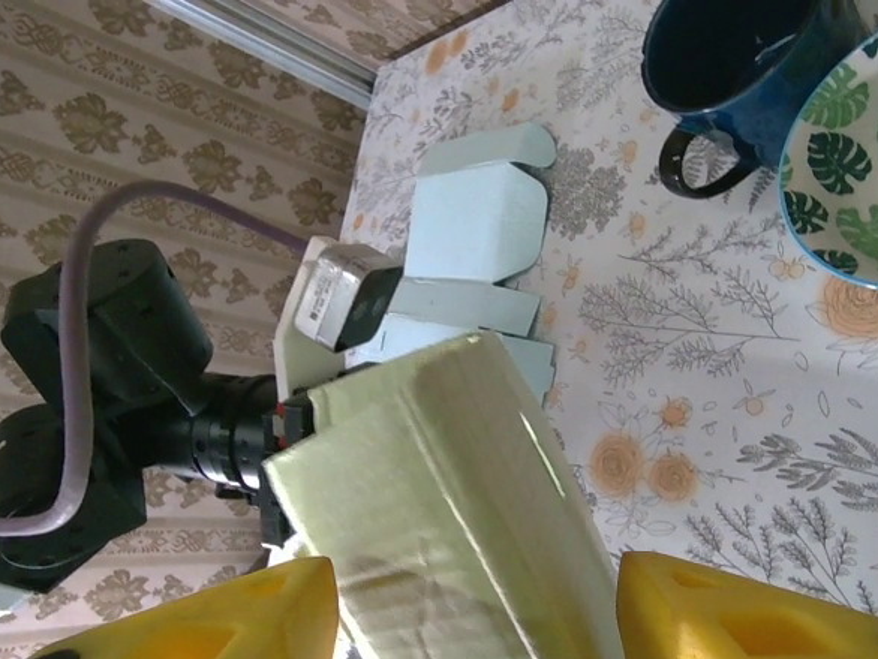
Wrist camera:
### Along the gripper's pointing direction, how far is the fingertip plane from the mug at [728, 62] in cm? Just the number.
29.4

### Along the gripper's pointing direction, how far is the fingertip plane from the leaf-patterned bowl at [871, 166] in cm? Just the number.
22.0

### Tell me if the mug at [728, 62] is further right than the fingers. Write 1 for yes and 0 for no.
1

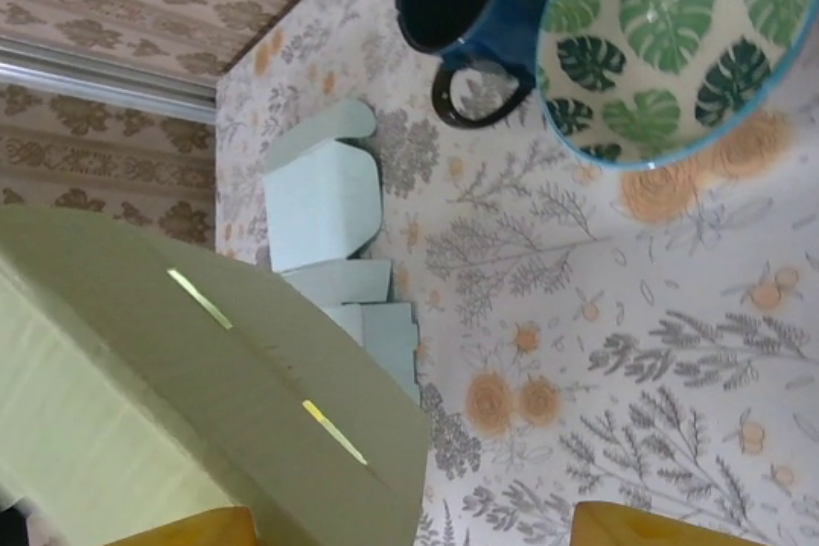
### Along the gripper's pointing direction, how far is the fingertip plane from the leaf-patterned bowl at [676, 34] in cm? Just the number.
23.5

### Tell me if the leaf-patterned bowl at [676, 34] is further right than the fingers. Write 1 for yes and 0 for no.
1

